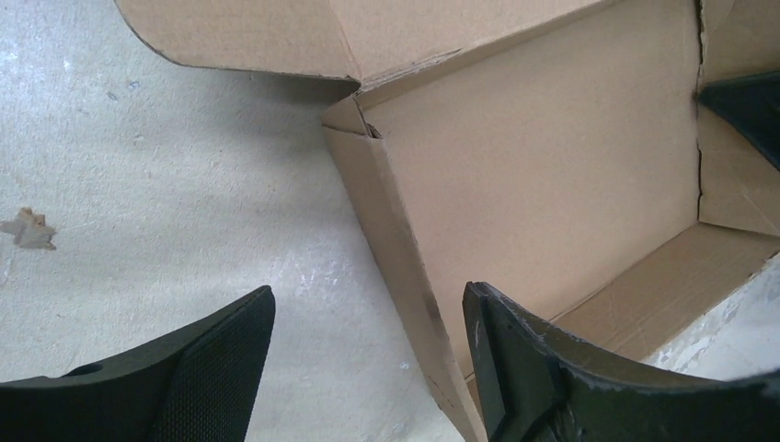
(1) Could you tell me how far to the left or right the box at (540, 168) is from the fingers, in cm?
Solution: right: 9.3 cm
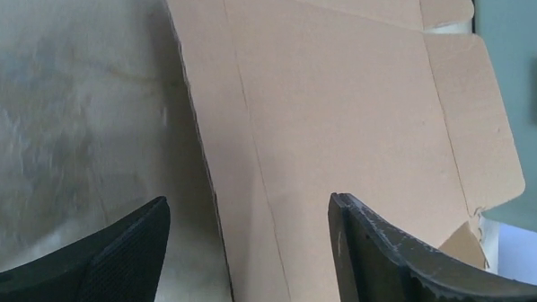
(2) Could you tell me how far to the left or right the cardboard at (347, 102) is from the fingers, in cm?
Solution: right: 5.4 cm
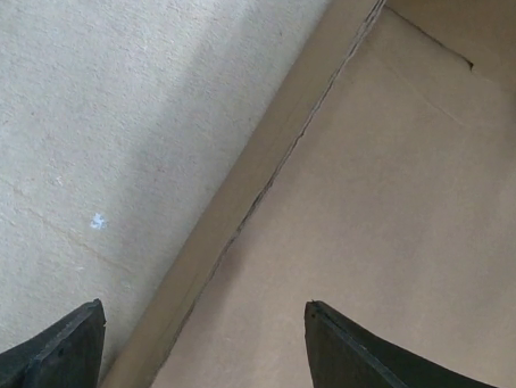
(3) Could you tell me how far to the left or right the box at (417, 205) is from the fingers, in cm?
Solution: right: 8.6 cm
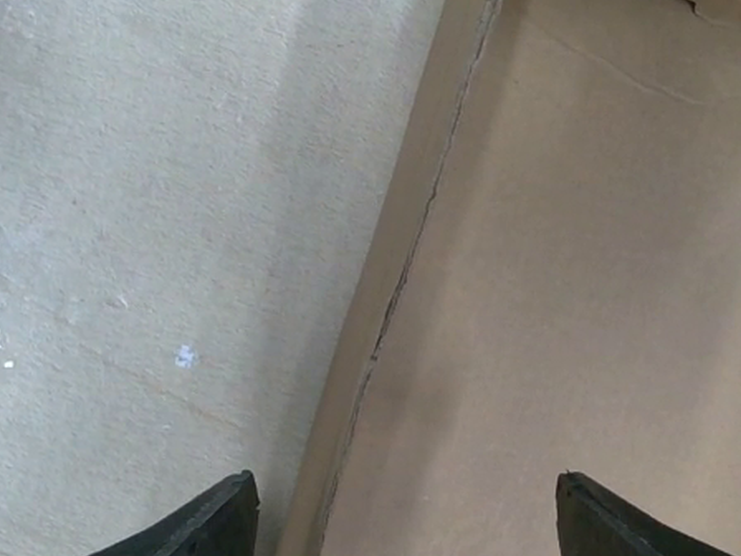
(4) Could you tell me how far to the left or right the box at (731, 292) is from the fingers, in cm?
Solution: right: 9.2 cm
